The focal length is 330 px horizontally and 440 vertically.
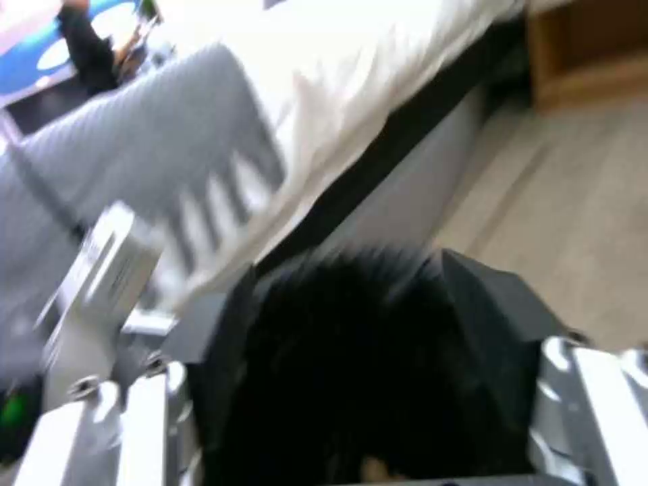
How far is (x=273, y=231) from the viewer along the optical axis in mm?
609

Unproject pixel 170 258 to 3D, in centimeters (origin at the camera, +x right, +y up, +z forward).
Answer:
(-22.8, -2.1, 49.2)

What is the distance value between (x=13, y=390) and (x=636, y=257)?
33.84 inches

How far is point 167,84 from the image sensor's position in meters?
0.511

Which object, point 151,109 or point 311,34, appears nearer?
point 151,109

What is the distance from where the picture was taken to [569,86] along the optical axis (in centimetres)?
111.1

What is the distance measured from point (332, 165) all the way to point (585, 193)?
0.628 metres

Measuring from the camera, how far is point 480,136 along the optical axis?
128.8 cm

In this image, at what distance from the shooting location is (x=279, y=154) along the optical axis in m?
0.588

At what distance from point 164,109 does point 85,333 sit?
1.276 feet

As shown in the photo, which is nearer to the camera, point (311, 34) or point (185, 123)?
point (185, 123)

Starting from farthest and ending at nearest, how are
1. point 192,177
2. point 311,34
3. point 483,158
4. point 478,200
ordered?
point 483,158 > point 478,200 > point 311,34 > point 192,177

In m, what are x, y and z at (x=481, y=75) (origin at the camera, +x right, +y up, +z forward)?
(0.537, 0.420, 1.125)

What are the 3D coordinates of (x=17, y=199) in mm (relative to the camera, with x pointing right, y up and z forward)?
(-390, 39, 419)

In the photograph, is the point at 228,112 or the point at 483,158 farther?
the point at 483,158

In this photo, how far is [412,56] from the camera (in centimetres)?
78.8

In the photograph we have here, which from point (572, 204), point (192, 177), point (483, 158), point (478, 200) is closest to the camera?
point (192, 177)

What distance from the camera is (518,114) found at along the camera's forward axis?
1281mm

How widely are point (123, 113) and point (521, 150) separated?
1.116 meters

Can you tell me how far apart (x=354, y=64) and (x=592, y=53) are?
3.580ft

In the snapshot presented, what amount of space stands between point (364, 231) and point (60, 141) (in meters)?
0.575

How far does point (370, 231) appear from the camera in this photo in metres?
0.805

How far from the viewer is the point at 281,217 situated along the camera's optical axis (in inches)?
24.07
